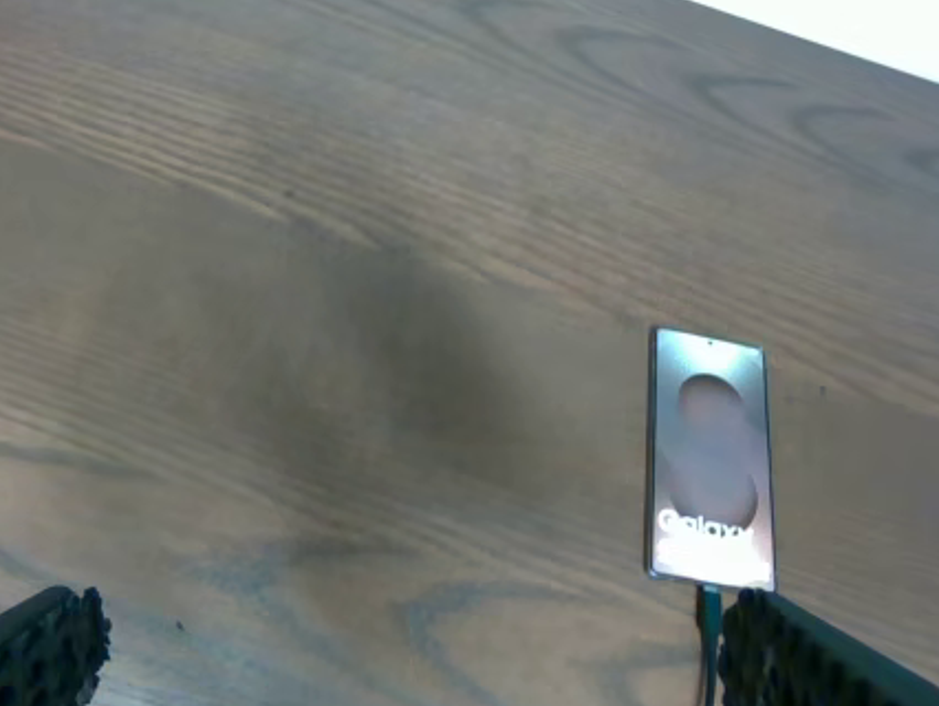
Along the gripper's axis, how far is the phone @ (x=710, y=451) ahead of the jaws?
Approximately 306 millimeters.
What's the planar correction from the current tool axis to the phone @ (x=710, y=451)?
You'd move 182 millimeters right and 163 millimeters down.
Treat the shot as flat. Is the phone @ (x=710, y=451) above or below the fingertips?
In the shot, the phone @ (x=710, y=451) is above the fingertips.
